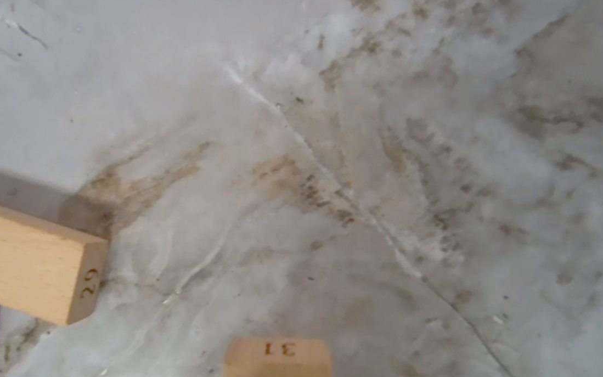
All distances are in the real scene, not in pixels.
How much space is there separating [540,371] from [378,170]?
7.5 centimetres

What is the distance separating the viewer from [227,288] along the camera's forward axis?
0.383 feet

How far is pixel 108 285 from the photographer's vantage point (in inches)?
4.65

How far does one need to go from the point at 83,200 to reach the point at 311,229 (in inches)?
3.04

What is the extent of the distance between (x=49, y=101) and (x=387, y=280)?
0.411 feet

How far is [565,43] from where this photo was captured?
120mm

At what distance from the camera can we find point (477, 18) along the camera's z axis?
0.121 metres

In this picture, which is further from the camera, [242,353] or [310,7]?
[310,7]

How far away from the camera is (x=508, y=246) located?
116 millimetres

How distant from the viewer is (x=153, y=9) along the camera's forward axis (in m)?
0.124

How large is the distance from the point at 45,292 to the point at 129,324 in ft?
0.088

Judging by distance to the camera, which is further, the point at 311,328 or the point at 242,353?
the point at 311,328

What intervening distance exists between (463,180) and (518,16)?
0.158 feet

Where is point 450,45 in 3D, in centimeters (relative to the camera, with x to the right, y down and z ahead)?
(4.5, -4.0, 12.1)

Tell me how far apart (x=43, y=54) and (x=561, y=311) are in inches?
7.22

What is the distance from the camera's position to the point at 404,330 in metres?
0.115

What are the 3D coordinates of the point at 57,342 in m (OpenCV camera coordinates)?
(-0.084, 0.050, 0.117)

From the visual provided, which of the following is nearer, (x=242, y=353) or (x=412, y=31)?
(x=242, y=353)

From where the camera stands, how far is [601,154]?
11.8 cm

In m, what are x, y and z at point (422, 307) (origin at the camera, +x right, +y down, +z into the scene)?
(0.037, 0.035, 0.115)

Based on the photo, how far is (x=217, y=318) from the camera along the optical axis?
0.116m
